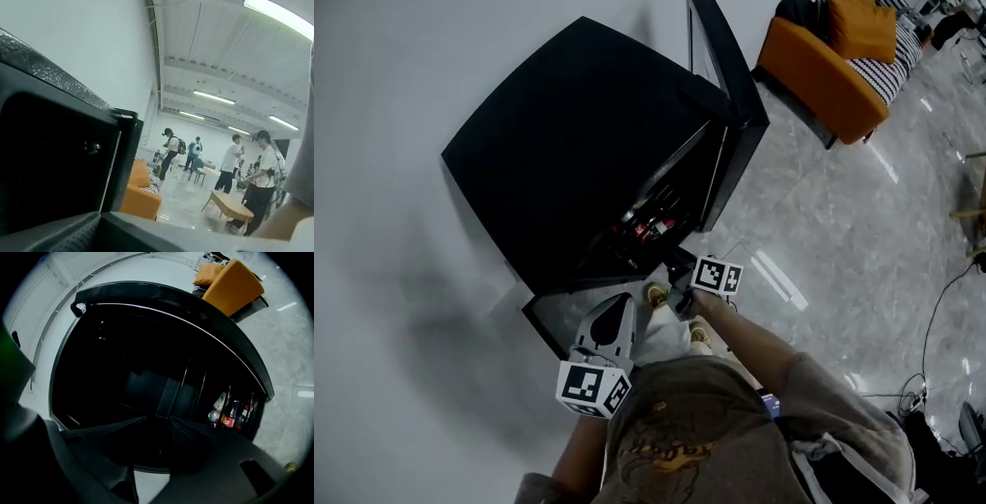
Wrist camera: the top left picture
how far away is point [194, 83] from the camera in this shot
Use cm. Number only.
417
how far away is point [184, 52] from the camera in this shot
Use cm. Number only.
293
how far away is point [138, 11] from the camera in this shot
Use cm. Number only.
143
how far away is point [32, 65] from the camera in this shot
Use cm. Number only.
8
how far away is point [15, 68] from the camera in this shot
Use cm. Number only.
6
